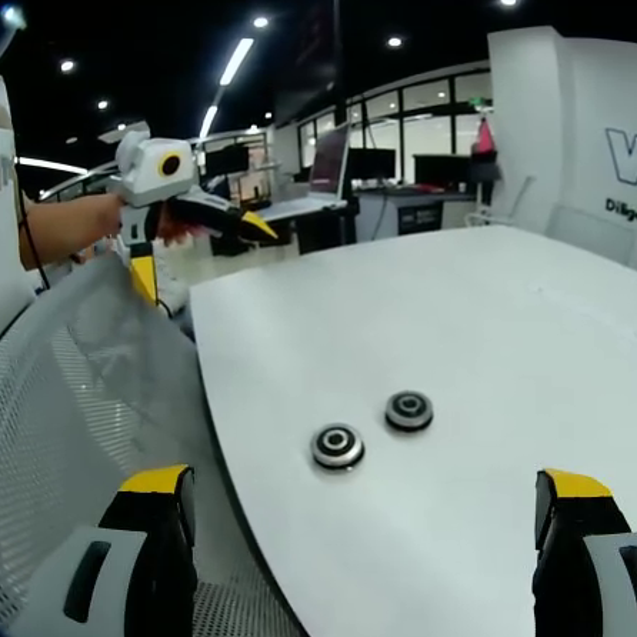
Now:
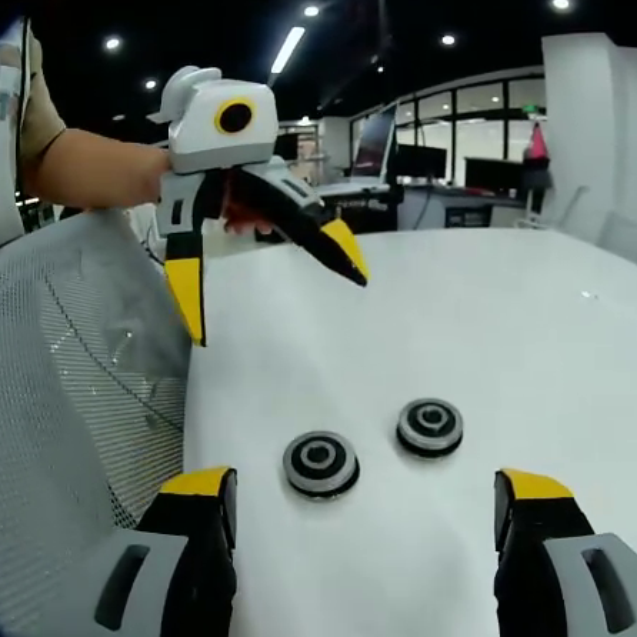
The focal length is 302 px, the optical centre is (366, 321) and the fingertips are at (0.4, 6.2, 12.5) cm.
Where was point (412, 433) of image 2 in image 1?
[396, 416]
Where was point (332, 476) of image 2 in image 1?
[347, 453]
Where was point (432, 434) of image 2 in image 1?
[411, 416]
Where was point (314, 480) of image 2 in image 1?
[335, 457]
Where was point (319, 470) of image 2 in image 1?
[337, 450]
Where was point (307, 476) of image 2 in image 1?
[329, 454]
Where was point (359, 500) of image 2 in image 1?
[367, 467]
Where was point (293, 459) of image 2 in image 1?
[318, 444]
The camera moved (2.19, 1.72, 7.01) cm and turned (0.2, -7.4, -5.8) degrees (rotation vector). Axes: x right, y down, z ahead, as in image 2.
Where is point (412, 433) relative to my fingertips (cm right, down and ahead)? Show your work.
In image 1: (396, 416)
Lens distortion: too large to triangulate
Estimated depth ≈ 17.2 cm
Right of the camera ≈ 2.7 cm
Down from the camera ≈ 6.7 cm
Offset = (right, down, depth) − fingertips = (2.7, 6.7, 17.2) − (0.4, 6.2, 12.5) = (2.3, 0.5, 4.7) cm
Between the fingers? no
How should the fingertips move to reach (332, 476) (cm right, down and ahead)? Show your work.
In image 1: (347, 453)
Lens distortion: large, but it mostly cancels out here
Corrected for the turn = (347, 453) rotated by (-0.2, 7.4, 5.8) degrees = (373, 453)
Disparity in x = 373 − 332 = 41 px
Pixels from centre = 373 − 366 = 7 px
Depth = (focal length × move right − pixels from centre × move ahead) ÷ disparity = (302 × 2.19 − 7 × 7.01) ÷ 41 = (661.38 − 49.07) ÷ 41 = 612.31 ÷ 41 = 14.9 cm
Right of the camera ≈ -1.9 cm
Down from the camera ≈ 8.5 cm
Offset = (right, down, depth) − fingertips = (-1.9, 8.5, 14.9) − (0.4, 6.2, 12.5) = (-2.3, 2.3, 2.4) cm
Between the fingers? no
